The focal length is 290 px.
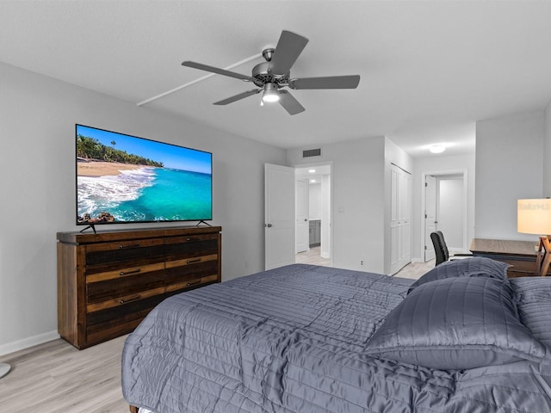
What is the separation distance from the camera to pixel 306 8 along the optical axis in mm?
1819

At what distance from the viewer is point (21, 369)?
7.51ft

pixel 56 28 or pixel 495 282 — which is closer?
pixel 495 282

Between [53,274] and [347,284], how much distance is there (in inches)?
109

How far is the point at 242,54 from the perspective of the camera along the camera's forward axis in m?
2.36

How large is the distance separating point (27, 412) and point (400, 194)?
6.04m

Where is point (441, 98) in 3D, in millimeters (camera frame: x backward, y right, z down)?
(-3289, 1868, -1218)

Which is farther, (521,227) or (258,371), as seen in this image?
(521,227)

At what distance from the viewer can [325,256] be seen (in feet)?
25.3

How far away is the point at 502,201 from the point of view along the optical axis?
3801 millimetres

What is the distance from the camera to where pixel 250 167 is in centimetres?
522

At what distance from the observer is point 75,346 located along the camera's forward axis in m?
2.61

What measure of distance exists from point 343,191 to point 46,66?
14.5 feet

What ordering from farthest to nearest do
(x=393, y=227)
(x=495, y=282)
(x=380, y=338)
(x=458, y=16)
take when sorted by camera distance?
(x=393, y=227) → (x=458, y=16) → (x=495, y=282) → (x=380, y=338)

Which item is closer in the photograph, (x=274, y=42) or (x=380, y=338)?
(x=380, y=338)

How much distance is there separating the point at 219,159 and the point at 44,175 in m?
2.32

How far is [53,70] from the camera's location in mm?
2652

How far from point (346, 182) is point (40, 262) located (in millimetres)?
4479

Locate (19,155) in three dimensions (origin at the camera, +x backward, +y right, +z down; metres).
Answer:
(-2.62, -2.30, -0.46)

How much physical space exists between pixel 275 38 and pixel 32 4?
153cm

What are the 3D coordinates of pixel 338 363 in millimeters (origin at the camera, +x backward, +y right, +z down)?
(-1118, 242, 602)

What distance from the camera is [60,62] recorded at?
2.51 metres

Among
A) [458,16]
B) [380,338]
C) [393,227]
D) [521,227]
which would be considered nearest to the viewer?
[380,338]
